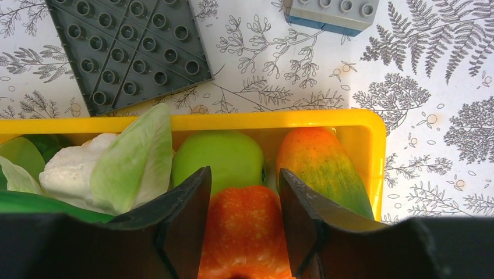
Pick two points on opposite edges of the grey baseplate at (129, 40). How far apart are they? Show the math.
True size ≈ 12.7 cm
Edge pixels: (68, 60), (194, 19)
Apparent size = √((194 - 68)² + (60 - 19)²) = 133 px
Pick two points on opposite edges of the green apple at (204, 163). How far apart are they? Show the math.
True size ≈ 6.8 cm
Edge pixels: (172, 163), (264, 163)
Apparent size = 264 - 172 = 92 px
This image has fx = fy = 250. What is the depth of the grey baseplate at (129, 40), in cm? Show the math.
Distance = focal length · true size / apparent size = 250 · 12.7 / 133 = 23.9 cm
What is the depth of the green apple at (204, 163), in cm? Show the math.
Distance = focal length · true size / apparent size = 250 · 6.8 / 92 = 18.5 cm
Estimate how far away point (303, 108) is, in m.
0.24
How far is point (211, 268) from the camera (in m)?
0.13
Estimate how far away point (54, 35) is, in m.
0.24
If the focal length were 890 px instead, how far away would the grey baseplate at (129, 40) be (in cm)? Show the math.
Distance = focal length · true size / apparent size = 890 · 12.7 / 133 = 85.0 cm
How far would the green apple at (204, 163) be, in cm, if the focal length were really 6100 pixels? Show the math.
Distance = focal length · true size / apparent size = 6100 · 6.8 / 92 = 450.9 cm
